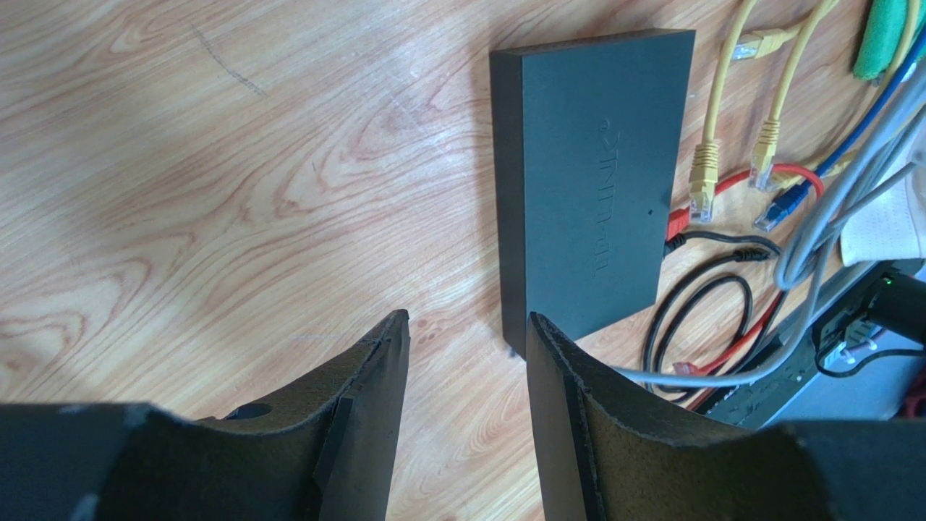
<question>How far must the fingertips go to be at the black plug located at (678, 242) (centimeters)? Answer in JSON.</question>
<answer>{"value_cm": 20.9}</answer>
